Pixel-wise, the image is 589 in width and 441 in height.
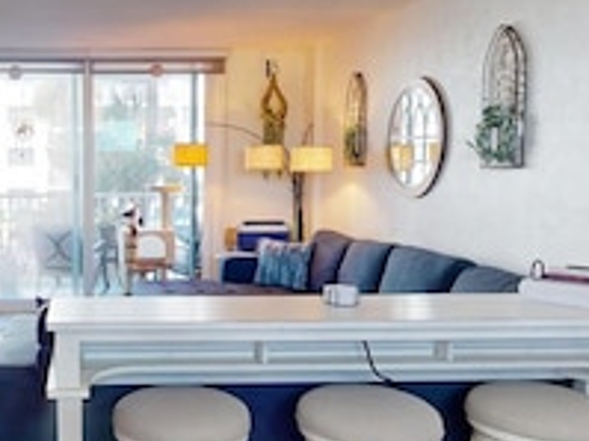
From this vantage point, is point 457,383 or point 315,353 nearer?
point 315,353

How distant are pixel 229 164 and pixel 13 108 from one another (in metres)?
2.01

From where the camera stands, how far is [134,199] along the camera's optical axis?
641 centimetres

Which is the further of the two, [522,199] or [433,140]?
[433,140]

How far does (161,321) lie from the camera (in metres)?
2.09

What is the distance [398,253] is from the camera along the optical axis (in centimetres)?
460

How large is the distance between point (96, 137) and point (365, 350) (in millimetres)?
4421

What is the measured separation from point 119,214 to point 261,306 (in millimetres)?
4255

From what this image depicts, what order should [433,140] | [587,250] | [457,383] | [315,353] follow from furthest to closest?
[433,140] → [587,250] → [457,383] → [315,353]

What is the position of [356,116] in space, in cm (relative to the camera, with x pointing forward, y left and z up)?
(567, -38, 77)

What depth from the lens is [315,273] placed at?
17.3 ft

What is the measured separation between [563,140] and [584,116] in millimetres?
160

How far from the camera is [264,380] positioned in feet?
8.15

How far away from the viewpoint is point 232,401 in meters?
2.30

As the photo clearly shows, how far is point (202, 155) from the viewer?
6041mm

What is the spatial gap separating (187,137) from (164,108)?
1.13ft

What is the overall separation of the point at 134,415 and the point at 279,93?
4.67 m

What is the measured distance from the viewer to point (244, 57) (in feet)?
21.5

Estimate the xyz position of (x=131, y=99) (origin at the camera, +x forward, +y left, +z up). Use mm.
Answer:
(6352, 1494, 1097)

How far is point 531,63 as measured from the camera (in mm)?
3828

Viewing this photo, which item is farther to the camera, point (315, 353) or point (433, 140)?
point (433, 140)

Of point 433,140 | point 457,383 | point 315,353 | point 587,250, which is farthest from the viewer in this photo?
point 433,140

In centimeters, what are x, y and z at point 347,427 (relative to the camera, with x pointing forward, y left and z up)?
(222, -12, -60)
